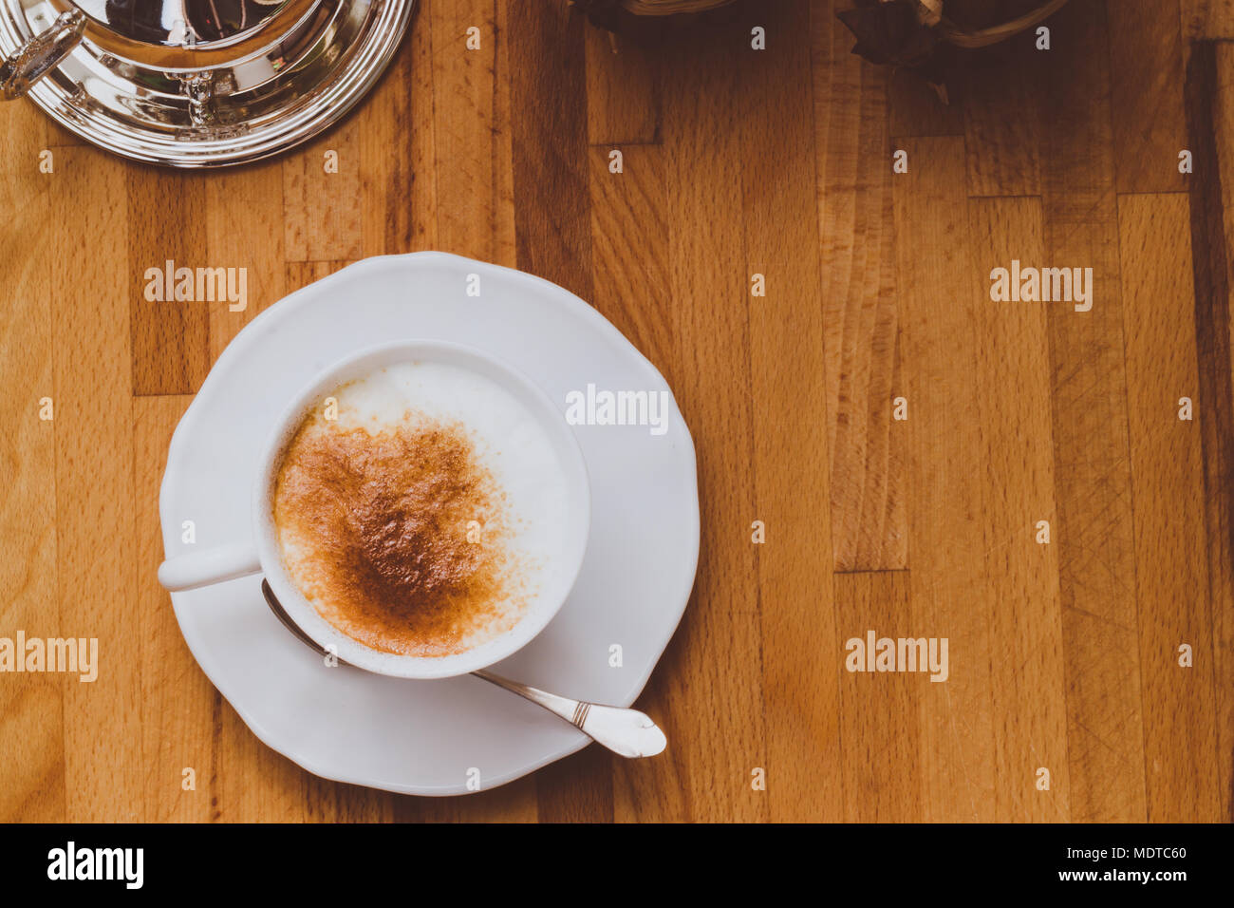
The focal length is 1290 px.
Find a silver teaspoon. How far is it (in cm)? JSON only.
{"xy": [576, 713], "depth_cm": 36.1}
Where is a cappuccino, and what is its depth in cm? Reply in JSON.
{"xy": [419, 508], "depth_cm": 35.1}
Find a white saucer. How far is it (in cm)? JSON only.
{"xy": [578, 633], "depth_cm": 37.4}
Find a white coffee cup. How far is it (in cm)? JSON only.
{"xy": [272, 556], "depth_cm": 33.8}
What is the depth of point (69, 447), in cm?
39.5
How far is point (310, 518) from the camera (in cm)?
35.0
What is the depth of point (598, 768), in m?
0.40
